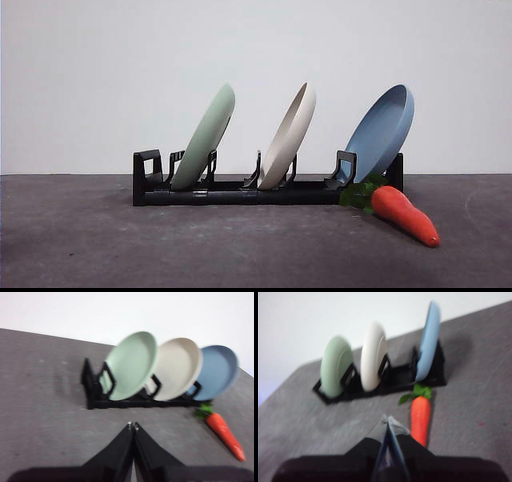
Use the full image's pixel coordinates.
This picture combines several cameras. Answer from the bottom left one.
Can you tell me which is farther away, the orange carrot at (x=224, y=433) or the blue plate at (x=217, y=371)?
The blue plate.
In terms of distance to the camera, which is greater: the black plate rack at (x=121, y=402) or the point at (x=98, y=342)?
The point at (x=98, y=342).
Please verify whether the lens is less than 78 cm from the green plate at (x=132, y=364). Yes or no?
Yes.
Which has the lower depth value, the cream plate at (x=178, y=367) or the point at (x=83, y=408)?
The point at (x=83, y=408).
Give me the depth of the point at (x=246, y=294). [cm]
88.1 cm.
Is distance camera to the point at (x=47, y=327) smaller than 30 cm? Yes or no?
No.
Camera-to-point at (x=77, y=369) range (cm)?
61.4 cm.
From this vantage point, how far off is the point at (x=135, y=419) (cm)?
48.9 cm.
